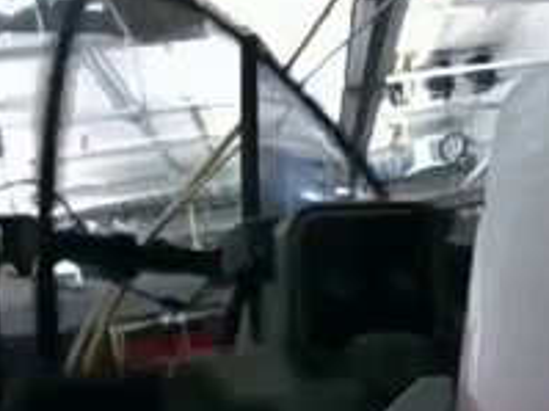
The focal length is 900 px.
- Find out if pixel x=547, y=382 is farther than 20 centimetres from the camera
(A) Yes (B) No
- B
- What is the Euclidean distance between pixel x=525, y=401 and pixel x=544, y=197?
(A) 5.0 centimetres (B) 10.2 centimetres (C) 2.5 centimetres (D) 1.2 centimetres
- C
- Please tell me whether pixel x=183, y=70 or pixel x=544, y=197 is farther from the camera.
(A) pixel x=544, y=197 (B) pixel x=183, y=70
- B
